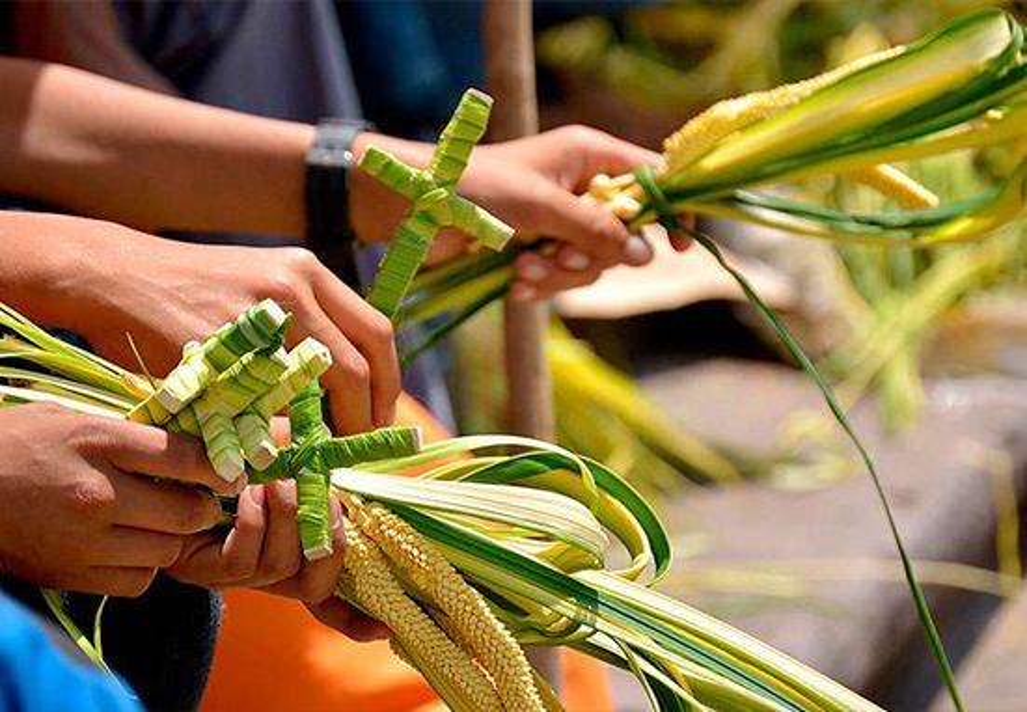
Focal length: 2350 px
estimated depth of the black wristwatch (mm) = 961
